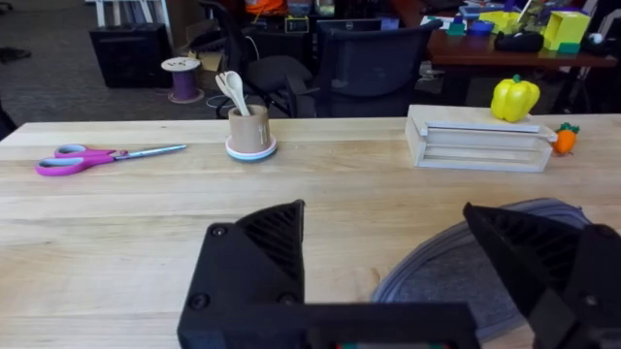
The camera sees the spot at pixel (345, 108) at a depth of 1.41 m.
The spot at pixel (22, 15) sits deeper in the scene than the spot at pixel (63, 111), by 1.57 m.
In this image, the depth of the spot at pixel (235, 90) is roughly 0.50 m.
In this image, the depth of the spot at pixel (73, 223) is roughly 0.40 m.
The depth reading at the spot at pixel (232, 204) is 0.42 m.
